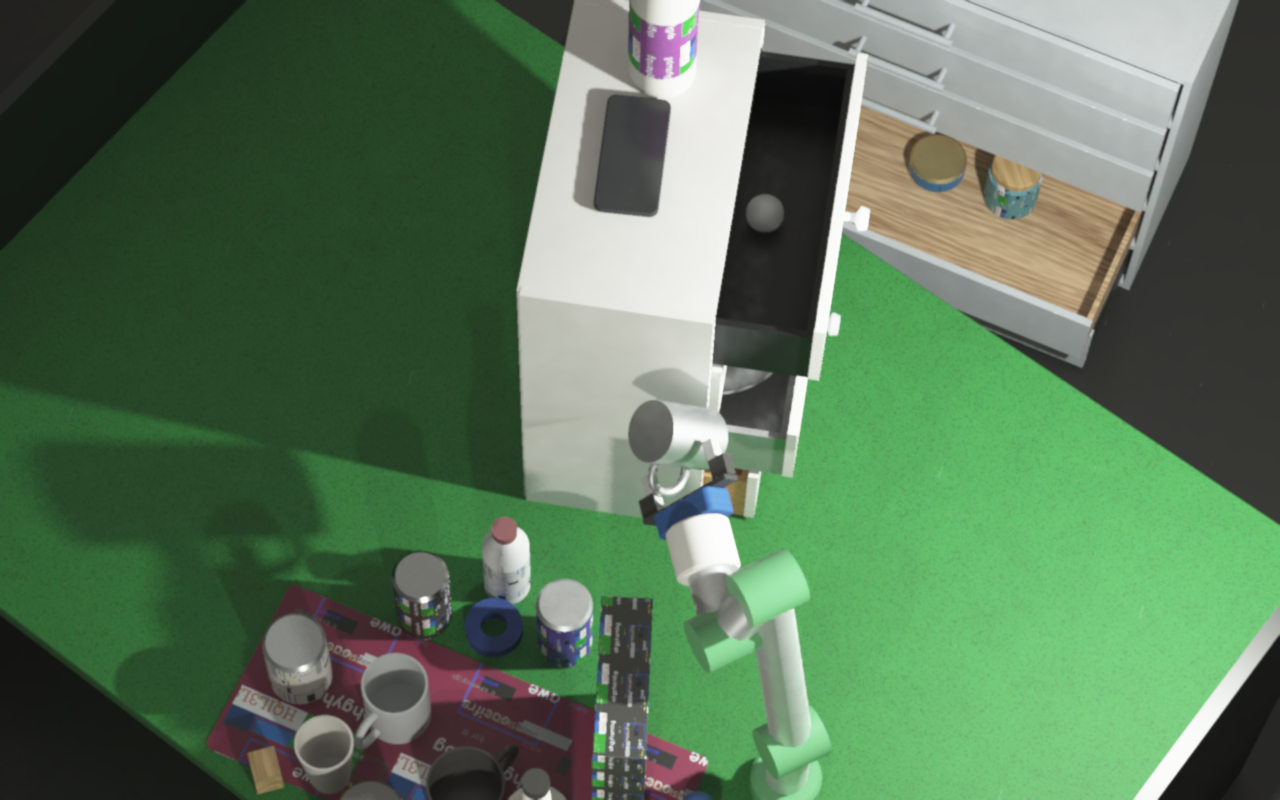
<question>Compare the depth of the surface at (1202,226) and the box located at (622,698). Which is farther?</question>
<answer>The surface at (1202,226)</answer>
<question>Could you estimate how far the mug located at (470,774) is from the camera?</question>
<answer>Approx. 13.0 feet</answer>
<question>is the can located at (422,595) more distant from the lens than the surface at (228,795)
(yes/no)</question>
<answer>No</answer>
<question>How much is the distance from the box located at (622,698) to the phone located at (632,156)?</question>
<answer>Approx. 1.9 feet</answer>
